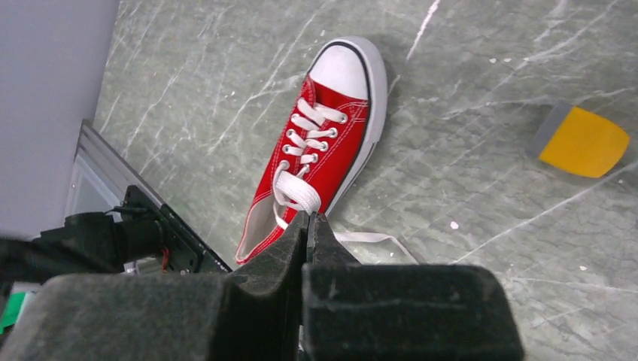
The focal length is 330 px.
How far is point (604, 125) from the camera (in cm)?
22.2
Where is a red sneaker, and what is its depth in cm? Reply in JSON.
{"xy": [331, 133], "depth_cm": 30.4}
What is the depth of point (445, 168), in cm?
29.7
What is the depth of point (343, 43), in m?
0.289
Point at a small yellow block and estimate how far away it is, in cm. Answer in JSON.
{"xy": [578, 143], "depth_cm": 22.9}
